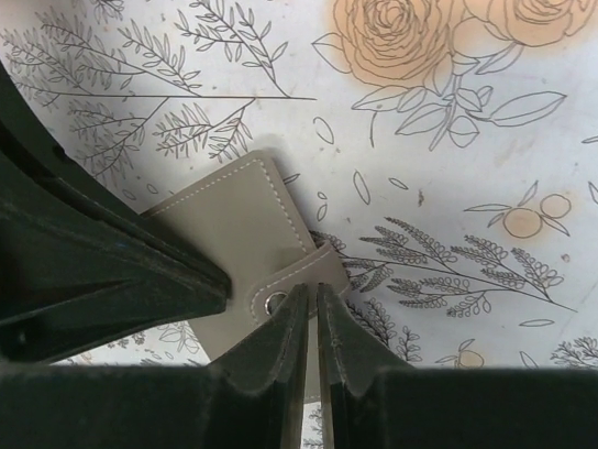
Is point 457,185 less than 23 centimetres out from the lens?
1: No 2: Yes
2
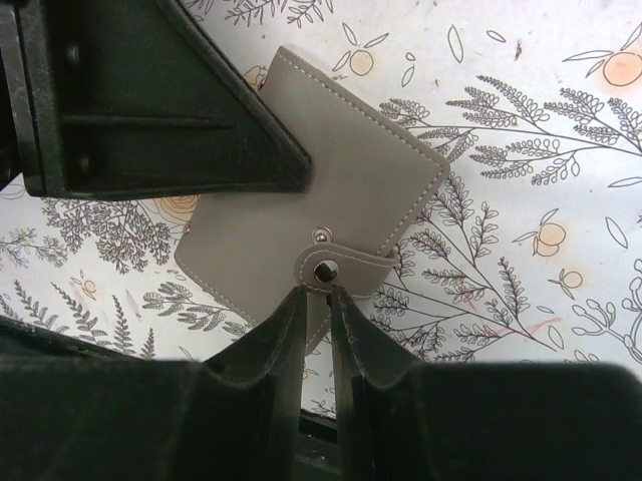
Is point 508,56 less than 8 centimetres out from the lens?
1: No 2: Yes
1
